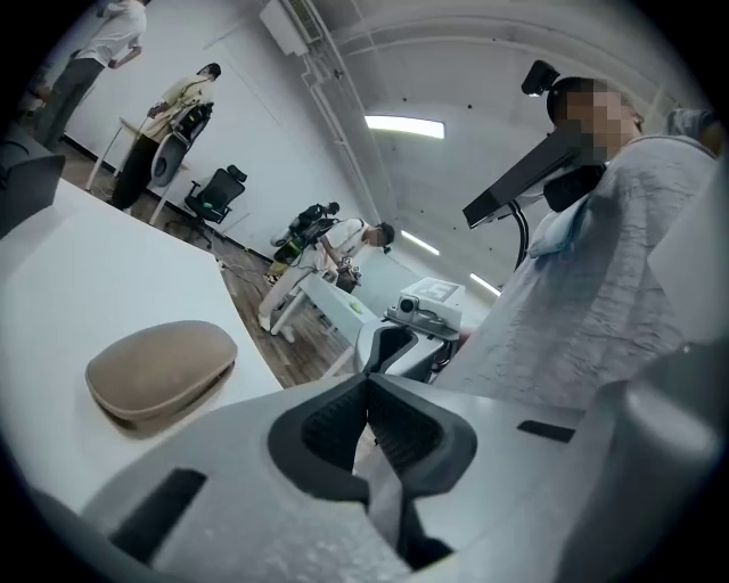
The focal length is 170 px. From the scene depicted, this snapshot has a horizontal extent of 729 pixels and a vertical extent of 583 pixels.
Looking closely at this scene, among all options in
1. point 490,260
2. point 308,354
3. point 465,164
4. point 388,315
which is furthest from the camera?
point 490,260

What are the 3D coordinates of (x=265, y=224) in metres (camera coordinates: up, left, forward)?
(1.230, 1.886, 2.876)

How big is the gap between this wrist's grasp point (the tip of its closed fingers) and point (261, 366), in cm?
23.9

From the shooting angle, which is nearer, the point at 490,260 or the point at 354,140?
the point at 354,140

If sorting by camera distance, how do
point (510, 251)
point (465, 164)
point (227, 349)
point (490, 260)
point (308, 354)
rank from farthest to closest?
point (490, 260)
point (510, 251)
point (465, 164)
point (308, 354)
point (227, 349)

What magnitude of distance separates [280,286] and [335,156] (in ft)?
9.52

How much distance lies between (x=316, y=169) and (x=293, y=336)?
3.00 m

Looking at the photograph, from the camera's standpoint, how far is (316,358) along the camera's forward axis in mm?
1839

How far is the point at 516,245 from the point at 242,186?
4902mm

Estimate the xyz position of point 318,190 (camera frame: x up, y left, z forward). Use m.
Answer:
(2.018, 0.961, 3.149)

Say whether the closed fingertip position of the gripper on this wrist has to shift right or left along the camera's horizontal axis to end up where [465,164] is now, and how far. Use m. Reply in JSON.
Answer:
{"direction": "right", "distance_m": 1.566}

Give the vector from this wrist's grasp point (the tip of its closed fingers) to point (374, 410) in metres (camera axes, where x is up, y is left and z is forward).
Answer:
(-0.022, 0.003, -0.016)

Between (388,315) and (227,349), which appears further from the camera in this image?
(388,315)

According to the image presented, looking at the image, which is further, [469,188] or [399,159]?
[399,159]

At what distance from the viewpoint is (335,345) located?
2515 millimetres

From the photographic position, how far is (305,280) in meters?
1.48

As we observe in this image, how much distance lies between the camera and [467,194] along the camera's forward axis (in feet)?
8.55

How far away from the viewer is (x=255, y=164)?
81.76 inches

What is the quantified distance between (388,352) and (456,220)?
13.371ft

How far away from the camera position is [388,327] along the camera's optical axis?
199 mm

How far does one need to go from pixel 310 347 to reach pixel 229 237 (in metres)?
2.45

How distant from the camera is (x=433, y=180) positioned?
113.10 inches

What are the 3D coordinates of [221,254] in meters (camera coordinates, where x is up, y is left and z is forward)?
(0.505, 2.059, 2.010)

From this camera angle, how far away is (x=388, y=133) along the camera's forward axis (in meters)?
2.47

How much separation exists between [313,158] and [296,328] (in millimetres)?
2957

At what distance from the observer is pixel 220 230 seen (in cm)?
231.6

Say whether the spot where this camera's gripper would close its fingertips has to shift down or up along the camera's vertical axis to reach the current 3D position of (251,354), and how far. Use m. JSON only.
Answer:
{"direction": "down", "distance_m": 0.057}
